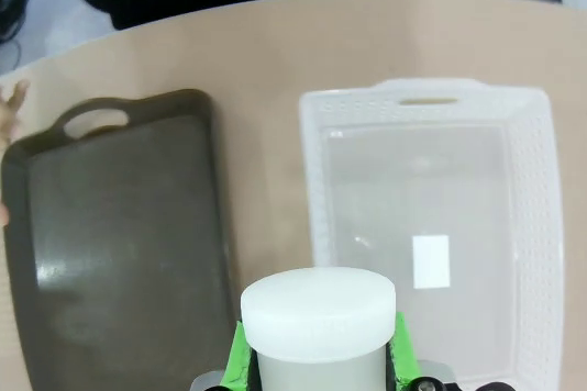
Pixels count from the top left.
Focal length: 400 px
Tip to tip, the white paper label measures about 5 centimetres.
